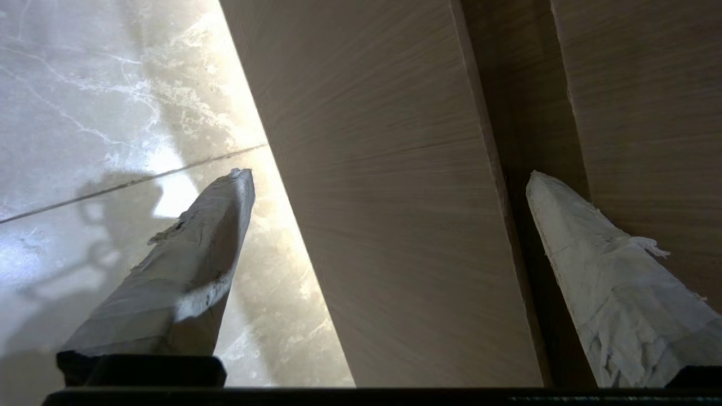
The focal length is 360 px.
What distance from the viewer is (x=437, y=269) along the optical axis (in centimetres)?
17.4

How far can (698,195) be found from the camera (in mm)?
87

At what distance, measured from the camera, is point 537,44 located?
0.368 ft

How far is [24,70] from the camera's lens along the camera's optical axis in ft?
1.362

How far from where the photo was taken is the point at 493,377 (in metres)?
0.175

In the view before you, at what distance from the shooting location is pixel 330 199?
252mm

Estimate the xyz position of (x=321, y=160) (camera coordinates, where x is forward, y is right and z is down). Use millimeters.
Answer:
(239, -26, -28)

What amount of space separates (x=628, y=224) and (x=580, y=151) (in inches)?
0.98

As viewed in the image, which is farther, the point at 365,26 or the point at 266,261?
the point at 266,261

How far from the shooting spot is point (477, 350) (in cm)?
17.6

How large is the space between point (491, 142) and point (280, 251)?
1.549 feet

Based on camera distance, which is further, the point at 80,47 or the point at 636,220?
the point at 80,47

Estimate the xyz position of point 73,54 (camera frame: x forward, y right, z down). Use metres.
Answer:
(0.436, -0.347, -0.180)

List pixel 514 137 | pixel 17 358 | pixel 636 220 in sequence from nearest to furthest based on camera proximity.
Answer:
pixel 636 220, pixel 514 137, pixel 17 358

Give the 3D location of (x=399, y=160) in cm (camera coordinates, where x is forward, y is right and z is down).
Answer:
(16.6, 1.7, -2.0)

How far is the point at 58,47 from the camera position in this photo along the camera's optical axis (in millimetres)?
429

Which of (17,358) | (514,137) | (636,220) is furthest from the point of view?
(17,358)

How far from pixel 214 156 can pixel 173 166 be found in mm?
55

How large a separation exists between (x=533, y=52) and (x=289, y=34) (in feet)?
0.518

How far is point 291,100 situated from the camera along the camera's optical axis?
0.252 meters

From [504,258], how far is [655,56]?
80mm

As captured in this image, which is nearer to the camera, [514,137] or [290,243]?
[514,137]
